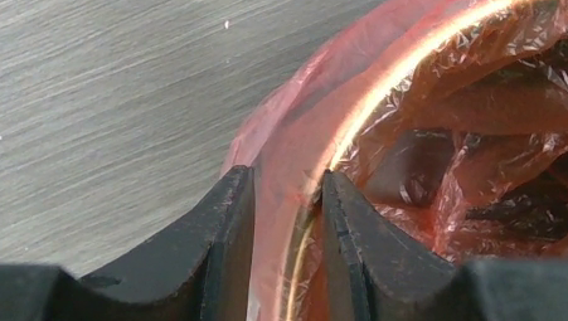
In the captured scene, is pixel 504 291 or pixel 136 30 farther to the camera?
pixel 136 30

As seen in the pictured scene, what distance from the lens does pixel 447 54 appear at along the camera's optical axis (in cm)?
15.2

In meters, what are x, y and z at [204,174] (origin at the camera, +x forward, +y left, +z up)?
(0.412, 0.059, -0.009)

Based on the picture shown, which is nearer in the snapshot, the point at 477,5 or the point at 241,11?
the point at 477,5

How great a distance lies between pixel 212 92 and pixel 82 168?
0.110 meters

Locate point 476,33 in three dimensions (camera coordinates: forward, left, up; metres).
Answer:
(0.150, -0.055, 0.036)

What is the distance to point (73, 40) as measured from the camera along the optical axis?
0.401 metres

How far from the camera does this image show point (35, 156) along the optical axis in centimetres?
40.3

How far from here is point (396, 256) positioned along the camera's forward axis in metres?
0.085

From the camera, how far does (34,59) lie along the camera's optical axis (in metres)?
0.400

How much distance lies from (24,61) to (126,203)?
130mm

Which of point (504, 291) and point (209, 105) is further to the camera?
point (209, 105)

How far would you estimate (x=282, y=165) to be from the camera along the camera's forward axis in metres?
0.158

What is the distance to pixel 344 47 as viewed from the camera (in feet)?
0.559

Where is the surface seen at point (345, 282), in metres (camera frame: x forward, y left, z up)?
(0.088, -0.010, -0.019)

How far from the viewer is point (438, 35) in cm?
14.8

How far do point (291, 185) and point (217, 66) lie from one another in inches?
10.80

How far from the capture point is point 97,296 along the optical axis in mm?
44

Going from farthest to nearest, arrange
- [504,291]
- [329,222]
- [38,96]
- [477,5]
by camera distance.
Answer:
[38,96]
[477,5]
[329,222]
[504,291]

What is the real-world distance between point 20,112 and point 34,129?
0.016 metres

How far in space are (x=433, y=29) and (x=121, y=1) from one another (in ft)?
1.029

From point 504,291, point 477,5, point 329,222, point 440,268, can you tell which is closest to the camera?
point 504,291

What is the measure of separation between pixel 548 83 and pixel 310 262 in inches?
4.40
